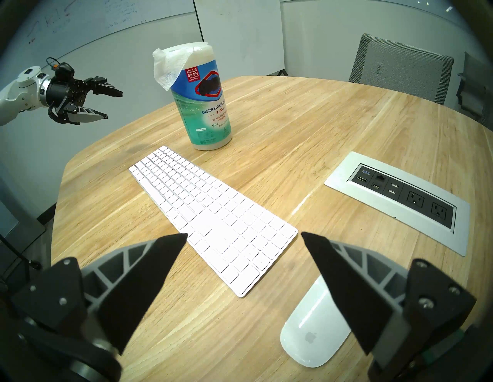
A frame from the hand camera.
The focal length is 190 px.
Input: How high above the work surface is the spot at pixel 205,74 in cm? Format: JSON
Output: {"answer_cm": 16.6}
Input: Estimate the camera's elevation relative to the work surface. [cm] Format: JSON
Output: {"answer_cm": 23.7}
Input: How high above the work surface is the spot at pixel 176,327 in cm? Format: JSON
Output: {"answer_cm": 0.0}
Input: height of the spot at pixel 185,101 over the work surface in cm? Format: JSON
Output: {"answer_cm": 12.7}
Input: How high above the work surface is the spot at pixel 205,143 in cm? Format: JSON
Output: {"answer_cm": 2.5}
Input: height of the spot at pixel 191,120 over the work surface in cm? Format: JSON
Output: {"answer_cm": 8.5}
